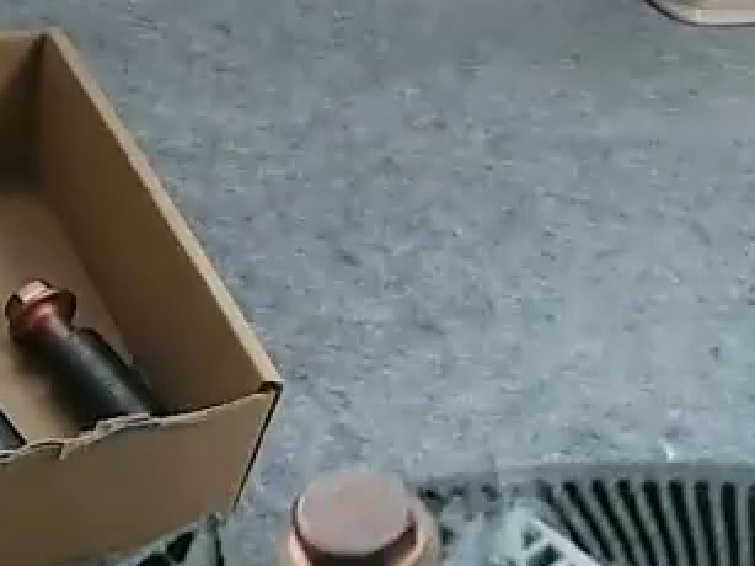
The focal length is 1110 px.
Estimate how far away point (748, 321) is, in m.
0.41
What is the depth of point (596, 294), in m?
0.40
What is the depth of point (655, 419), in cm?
36.1
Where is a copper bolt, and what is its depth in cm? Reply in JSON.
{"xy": [360, 545], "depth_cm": 13.7}
